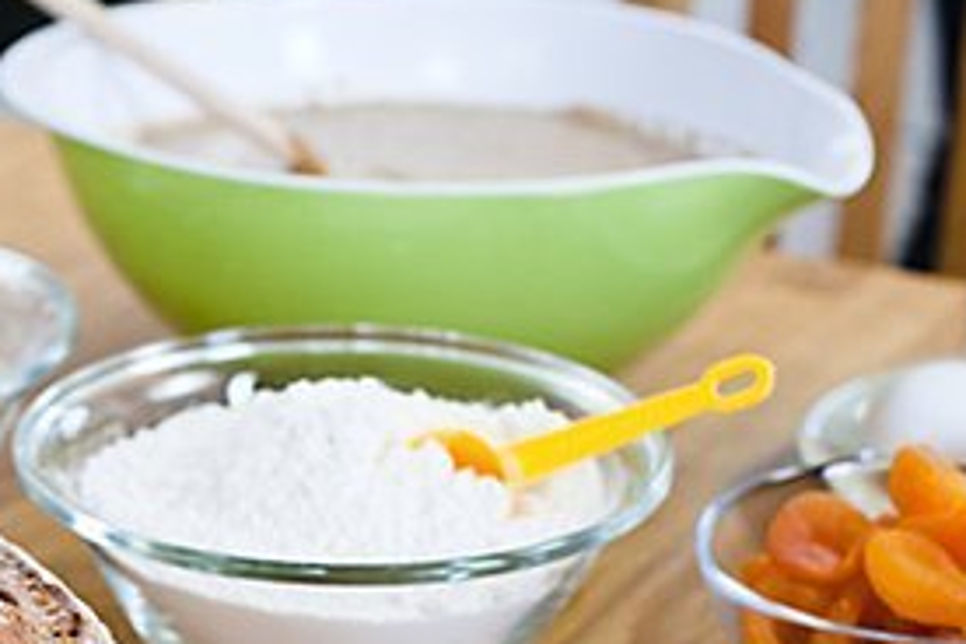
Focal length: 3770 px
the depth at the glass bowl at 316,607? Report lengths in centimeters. 110.4 centimeters
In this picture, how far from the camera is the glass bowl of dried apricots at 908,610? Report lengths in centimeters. 108.4 centimeters
